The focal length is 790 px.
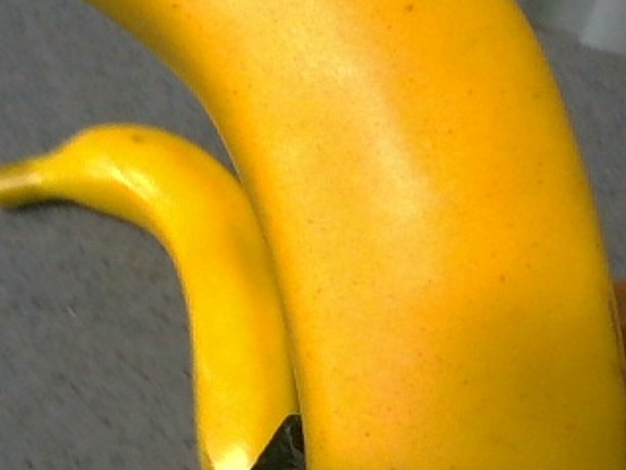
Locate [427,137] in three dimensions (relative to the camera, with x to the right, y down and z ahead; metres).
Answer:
(0.010, -0.009, 0.070)

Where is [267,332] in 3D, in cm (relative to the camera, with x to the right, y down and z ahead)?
(-1.5, 3.2, 26.1)

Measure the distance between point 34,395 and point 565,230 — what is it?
0.823 feet

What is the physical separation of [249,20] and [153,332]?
238mm

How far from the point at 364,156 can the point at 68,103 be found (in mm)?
330

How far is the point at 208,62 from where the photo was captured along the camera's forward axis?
7.9 cm

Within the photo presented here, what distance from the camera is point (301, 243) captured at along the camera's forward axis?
0.074 metres

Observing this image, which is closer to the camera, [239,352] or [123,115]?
[239,352]

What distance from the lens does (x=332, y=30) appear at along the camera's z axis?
0.072 m

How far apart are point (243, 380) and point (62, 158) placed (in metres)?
0.130

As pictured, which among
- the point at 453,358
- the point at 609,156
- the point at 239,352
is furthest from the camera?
the point at 609,156

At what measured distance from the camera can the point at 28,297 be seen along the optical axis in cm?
30.9

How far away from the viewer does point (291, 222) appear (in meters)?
0.074

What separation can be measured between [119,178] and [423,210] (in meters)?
0.251

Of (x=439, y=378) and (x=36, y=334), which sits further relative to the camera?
(x=36, y=334)

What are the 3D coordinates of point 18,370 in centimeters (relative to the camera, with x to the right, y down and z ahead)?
(-10.7, 4.9, 28.9)

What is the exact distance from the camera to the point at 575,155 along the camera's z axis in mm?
77

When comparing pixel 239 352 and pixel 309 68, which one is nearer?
pixel 309 68

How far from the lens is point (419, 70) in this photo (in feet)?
0.233

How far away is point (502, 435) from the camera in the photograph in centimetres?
6.7

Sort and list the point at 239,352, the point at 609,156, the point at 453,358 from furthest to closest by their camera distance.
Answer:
1. the point at 609,156
2. the point at 239,352
3. the point at 453,358

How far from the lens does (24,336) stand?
298 millimetres

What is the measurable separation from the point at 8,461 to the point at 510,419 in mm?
242
